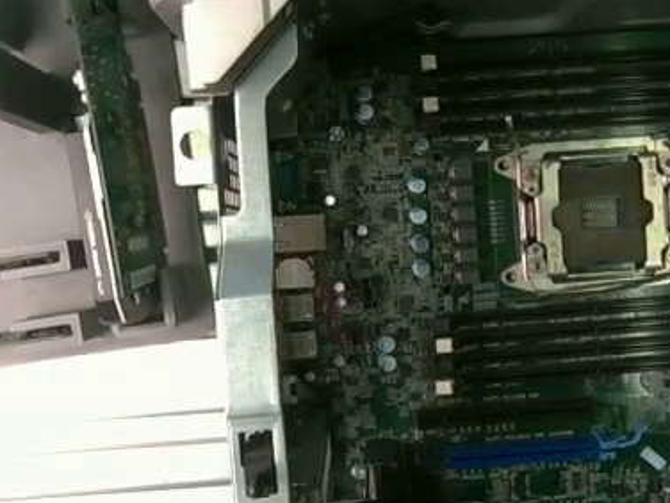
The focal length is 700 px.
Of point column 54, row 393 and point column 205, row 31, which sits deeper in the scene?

point column 54, row 393

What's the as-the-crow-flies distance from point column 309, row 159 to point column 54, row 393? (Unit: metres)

0.183 m

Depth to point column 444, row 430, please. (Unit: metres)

0.355 m

